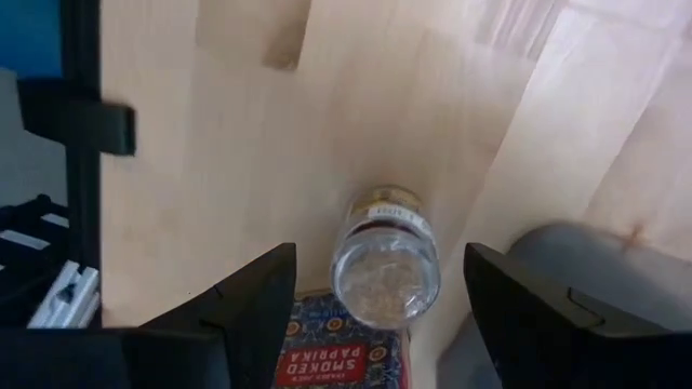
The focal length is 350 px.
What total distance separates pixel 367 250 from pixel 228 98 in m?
0.095

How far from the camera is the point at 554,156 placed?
149 mm

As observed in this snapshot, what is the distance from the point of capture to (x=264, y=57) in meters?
0.150

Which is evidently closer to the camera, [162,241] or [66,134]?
[66,134]

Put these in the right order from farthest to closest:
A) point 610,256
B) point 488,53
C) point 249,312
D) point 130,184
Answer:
point 130,184 > point 610,256 > point 488,53 > point 249,312

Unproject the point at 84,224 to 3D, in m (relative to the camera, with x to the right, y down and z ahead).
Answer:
(-0.146, 0.015, 0.193)

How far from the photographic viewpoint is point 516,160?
151mm

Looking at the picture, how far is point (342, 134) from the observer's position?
0.157 m

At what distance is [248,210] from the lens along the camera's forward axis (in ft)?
0.582

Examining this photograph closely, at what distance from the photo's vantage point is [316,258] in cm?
18.2

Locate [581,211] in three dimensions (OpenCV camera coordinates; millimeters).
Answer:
(104, 6, 155)

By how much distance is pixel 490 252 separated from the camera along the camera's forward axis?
0.315 ft

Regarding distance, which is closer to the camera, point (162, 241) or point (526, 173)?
point (526, 173)

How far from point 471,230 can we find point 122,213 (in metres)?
0.182

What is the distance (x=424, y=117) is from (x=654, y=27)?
88mm

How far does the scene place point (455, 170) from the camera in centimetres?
15.6

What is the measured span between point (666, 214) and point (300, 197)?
0.536 feet
